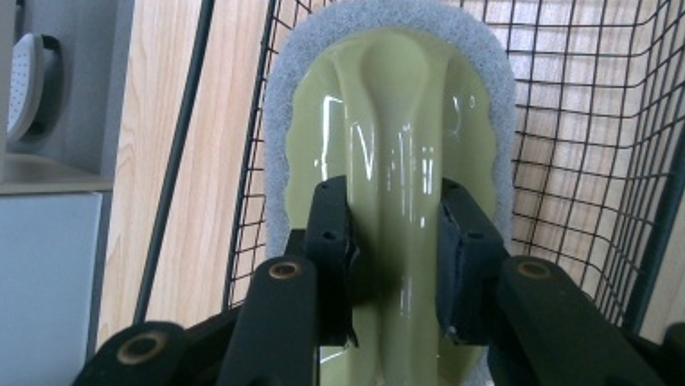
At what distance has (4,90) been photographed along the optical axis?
3.285 ft

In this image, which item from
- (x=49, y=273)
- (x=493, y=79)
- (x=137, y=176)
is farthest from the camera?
(x=49, y=273)

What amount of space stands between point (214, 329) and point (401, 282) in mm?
40

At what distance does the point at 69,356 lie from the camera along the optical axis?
126.8 centimetres

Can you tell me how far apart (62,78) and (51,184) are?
542 millimetres

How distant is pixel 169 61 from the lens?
30.7 cm

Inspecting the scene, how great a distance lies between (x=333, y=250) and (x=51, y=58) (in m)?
1.87

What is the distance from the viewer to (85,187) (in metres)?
1.21

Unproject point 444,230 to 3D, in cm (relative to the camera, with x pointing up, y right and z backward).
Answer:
(-0.8, 2.2, -8.3)

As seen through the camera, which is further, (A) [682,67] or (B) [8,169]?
(B) [8,169]

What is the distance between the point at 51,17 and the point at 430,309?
192.5 cm

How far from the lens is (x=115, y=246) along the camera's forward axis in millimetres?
350

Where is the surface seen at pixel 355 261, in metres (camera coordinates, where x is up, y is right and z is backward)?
(-0.015, 0.003, -0.085)

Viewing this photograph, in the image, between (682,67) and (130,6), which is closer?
(682,67)

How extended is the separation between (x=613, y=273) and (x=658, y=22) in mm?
109

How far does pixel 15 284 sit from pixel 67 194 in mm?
277

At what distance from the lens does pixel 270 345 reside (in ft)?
0.18

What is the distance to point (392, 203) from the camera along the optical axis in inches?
3.38

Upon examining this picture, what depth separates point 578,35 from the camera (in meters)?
0.17

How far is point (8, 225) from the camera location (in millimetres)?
1048

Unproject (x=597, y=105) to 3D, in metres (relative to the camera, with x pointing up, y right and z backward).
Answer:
(0.040, 0.115, -0.172)

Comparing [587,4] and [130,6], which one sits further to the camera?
[130,6]

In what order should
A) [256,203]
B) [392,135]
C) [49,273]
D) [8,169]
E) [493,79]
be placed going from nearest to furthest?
[392,135], [493,79], [256,203], [49,273], [8,169]
